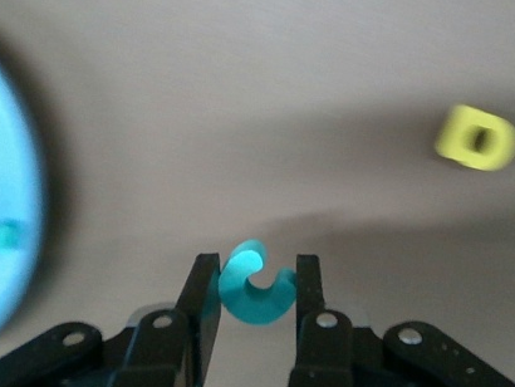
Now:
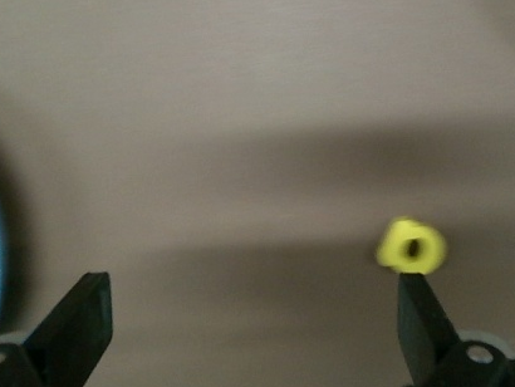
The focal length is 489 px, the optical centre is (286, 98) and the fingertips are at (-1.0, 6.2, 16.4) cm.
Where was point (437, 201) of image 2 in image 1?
[506, 86]
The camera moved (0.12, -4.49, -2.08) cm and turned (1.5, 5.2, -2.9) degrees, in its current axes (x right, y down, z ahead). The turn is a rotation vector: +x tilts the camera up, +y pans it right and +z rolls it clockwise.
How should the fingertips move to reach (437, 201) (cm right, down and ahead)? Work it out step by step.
Same point in image 1: (506, 86)
Lens distortion: small
Corrected for the turn = (506, 86) rotated by (-1.5, -5.2, 2.9) degrees = (455, 109)
Parallax in y = 109 - 201 = -92 px
Pixels from centre = 109 - 98 = 11 px
Depth = (focal length · move down - pixels from centre · move ahead) / parallax = (489 · (-4.49) - 11 · (-2.08)) / (-92) = (-2195.61 - (-22.88)) / (-92) = -2172.73 / (-92) = 23.6 cm
Right of the camera = (x - centre x) · depth / focal length = (437 - 286) · 23.6 / 489 = 7.3 cm
Down from the camera = (y - centre y) · depth / focal length = (201 - 98) · 23.6 / 489 = 5.0 cm
Offset = (right, down, depth) - fingertips = (7.3, 5.0, 23.6) - (-1.0, 6.2, 16.4) = (8.3, -1.2, 7.2) cm
Between the fingers? no
